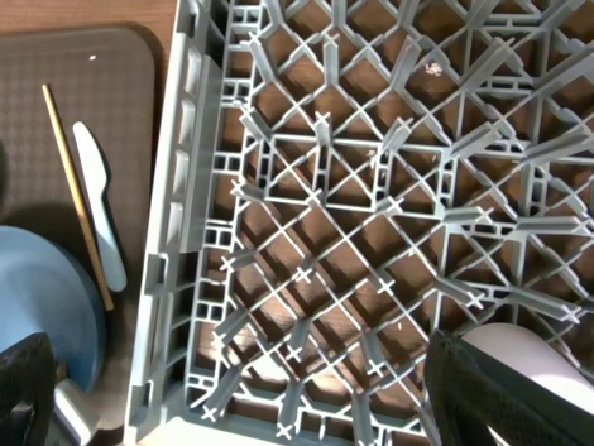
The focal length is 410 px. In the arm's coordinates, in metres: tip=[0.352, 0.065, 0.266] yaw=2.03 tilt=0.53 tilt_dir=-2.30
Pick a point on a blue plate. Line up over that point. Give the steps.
Blue plate: at (8, 288)
Going straight down, the gripper lands at: (310, 275)
Error right in the image ~ -0.309 m
Error up in the image ~ -0.020 m
Image right, in the arm's axes = (cos(yaw), sin(yaw)) = (cos(2.03), sin(2.03)) = (-0.443, 0.896)
Image up, in the arm's axes = (-sin(yaw), cos(yaw)) = (-0.896, -0.443)
Move = error right * image right + error up * image up = -0.309 * (-0.443, 0.896) + (-0.020) * (-0.896, -0.443) = (0.155, -0.268) m
Goal = tip + move = (0.352, 0.065) + (0.155, -0.268) = (0.507, -0.203) m
Length of the move = sqrt(0.155**2 + (-0.268)**2) = 0.310 m
Lined up already (within 0.02 m)? 0.310 >= 0.02, so no
